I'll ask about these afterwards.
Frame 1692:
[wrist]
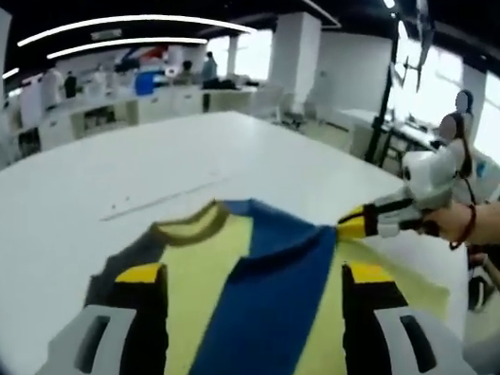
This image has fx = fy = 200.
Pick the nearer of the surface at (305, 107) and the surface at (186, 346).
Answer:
the surface at (186, 346)
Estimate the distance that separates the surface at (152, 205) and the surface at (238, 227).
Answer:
6.4 inches
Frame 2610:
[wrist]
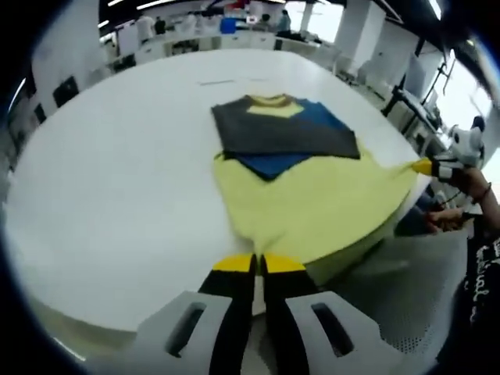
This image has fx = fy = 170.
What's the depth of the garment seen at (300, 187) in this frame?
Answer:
10.2 inches
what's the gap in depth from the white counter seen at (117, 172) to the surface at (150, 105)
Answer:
5.0 inches
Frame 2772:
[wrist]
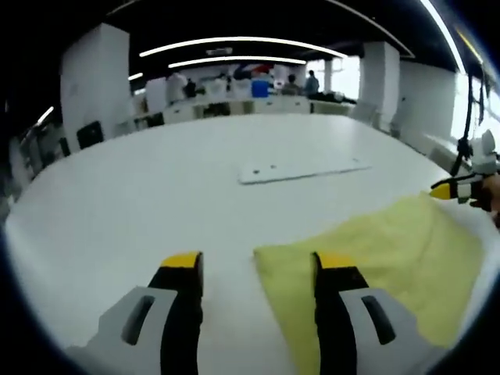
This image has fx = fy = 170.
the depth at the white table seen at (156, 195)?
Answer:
8.9 inches
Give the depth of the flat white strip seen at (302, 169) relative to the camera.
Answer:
11.2 inches
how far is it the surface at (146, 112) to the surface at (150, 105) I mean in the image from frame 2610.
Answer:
1.5 inches
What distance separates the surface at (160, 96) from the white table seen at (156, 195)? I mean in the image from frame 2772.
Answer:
80.7 inches
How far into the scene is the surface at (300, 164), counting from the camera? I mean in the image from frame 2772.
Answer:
11.9 inches
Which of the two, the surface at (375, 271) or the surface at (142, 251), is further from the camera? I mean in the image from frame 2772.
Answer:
the surface at (142, 251)
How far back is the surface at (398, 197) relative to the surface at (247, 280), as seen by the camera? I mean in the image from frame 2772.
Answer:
3.3 inches
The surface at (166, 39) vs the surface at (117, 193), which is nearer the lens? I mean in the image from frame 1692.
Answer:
the surface at (117, 193)
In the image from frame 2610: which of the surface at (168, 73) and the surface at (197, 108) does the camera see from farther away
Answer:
the surface at (168, 73)
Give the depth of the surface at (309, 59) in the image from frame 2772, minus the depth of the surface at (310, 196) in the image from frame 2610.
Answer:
176.8 inches
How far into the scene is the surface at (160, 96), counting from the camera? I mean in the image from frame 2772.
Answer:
63.5 inches
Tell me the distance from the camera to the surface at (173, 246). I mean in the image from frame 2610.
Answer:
7.3 inches
